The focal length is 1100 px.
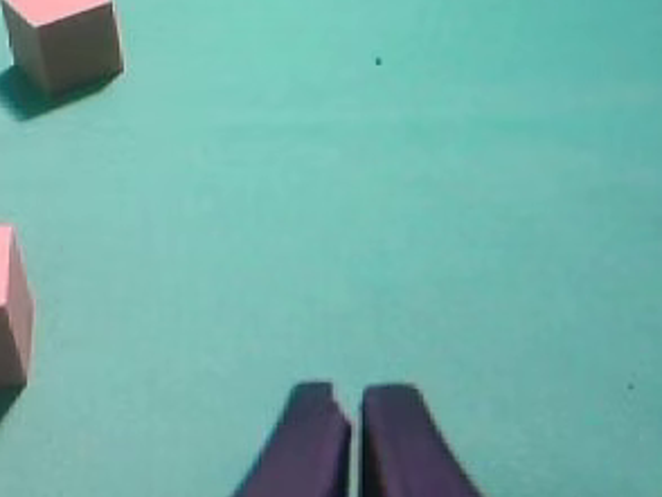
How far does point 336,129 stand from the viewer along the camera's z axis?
377 millimetres

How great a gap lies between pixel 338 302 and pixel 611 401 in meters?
0.079

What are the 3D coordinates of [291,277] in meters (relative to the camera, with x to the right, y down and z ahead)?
(-0.012, 0.008, 0.326)

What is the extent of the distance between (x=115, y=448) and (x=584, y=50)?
226mm

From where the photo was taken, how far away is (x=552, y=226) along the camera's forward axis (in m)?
0.337

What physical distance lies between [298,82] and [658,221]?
138 mm

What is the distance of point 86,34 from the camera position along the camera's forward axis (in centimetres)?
38.9

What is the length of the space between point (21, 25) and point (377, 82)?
12.7 centimetres

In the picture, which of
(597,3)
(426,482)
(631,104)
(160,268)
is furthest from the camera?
(597,3)

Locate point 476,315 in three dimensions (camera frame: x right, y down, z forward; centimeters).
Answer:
(4.1, 1.9, 31.2)

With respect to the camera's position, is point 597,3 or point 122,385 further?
point 597,3

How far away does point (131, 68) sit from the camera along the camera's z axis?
408 mm

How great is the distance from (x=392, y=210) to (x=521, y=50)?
0.101 m

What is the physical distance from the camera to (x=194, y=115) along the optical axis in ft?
1.263

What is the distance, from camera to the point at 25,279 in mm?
311

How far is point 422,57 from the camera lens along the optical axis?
0.406m

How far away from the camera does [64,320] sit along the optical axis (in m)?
0.317

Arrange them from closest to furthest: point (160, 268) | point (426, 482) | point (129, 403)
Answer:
point (426, 482)
point (129, 403)
point (160, 268)

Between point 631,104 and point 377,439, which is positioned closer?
point 377,439

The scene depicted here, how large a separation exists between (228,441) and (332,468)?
192 mm

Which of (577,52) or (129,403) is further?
(577,52)

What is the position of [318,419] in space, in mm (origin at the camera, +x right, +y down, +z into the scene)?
(-1, 16, 106)

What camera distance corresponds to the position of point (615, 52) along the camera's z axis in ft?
1.320
